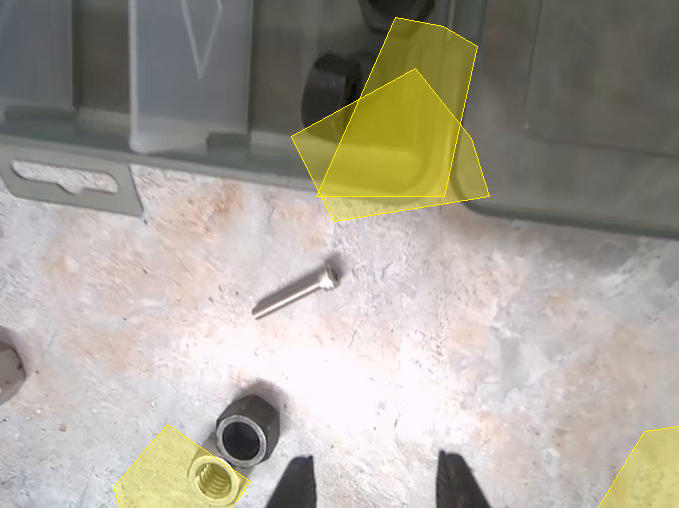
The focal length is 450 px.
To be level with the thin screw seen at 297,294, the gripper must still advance 0.074 m.
